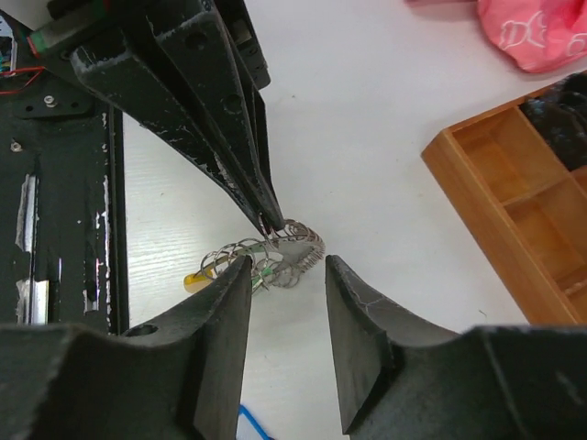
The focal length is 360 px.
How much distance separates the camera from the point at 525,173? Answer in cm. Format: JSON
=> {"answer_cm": 36.5}
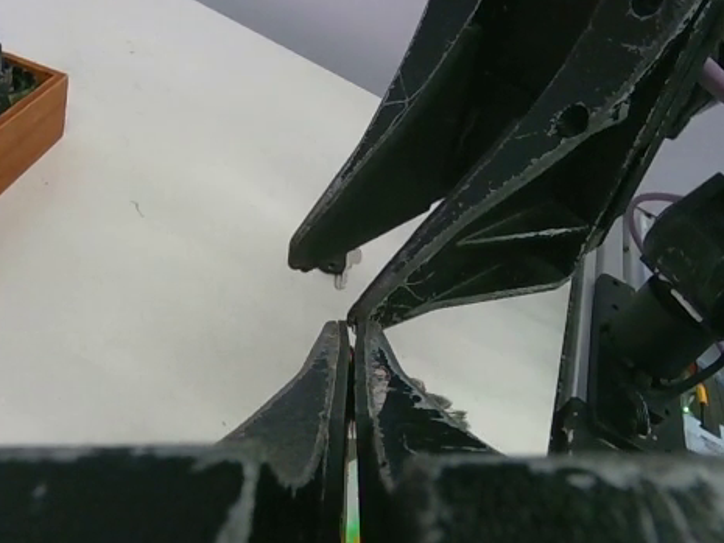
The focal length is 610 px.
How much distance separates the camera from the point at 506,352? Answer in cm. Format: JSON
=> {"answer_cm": 43.5}
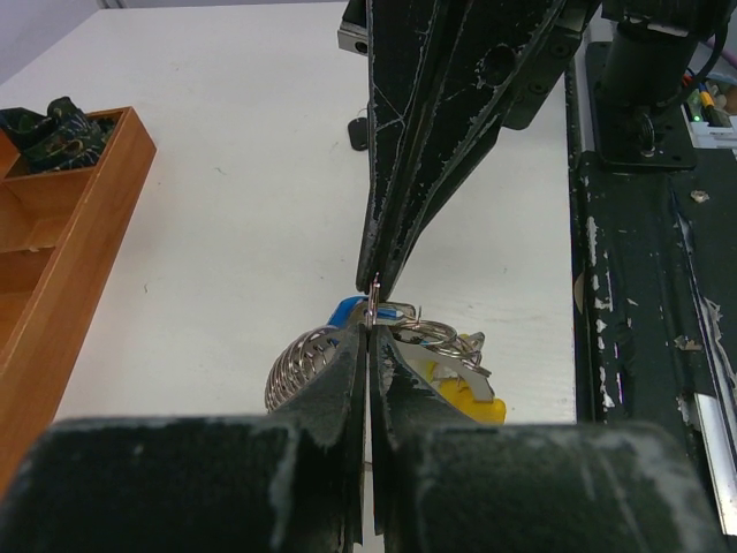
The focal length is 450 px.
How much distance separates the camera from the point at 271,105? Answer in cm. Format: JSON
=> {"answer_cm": 47.8}
